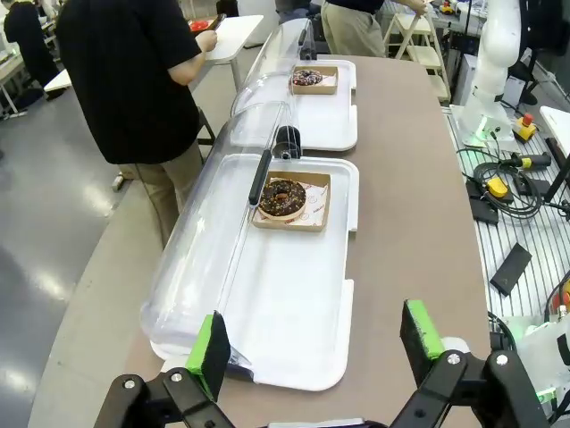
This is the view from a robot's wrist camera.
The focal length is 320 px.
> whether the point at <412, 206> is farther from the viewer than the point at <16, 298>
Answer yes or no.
no
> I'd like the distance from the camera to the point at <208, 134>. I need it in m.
2.082 m
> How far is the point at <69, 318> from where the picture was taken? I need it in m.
1.441 m
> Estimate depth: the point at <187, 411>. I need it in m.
0.085 m
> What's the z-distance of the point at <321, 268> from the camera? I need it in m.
0.540 m
